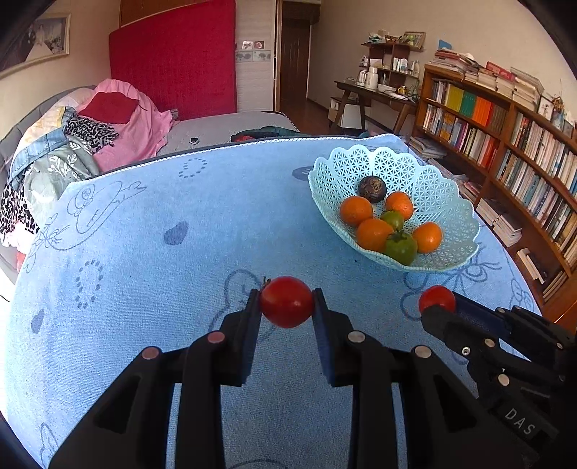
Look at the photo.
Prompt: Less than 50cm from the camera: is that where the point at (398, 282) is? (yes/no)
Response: yes

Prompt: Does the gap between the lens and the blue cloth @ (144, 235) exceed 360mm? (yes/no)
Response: no

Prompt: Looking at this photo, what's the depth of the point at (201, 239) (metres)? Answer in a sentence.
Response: Measured from the camera, the point at (201, 239) is 0.236m away.

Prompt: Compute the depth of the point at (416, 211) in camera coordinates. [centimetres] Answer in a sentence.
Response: The camera sees the point at (416, 211) at a depth of 27.8cm.

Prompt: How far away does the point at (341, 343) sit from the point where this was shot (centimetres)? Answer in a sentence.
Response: Along the camera's viewing axis, the point at (341, 343) is 7.7cm out.

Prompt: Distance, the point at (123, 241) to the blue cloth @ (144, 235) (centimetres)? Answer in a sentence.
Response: distance from the point at (123, 241) to the blue cloth @ (144, 235) is roughly 3.1cm

